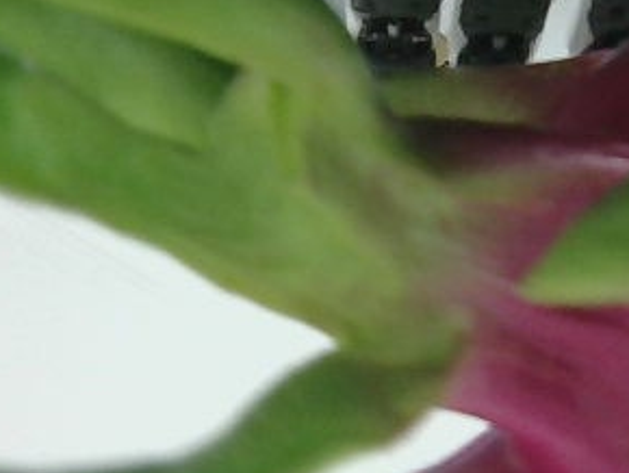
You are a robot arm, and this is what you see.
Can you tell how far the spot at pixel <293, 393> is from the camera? 120mm.
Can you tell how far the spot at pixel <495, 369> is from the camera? 107mm.
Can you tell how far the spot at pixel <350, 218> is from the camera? 102mm.
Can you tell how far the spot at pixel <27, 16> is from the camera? 102mm.
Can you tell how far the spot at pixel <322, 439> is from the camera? 117mm.
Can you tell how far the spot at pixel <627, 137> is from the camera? 99mm.
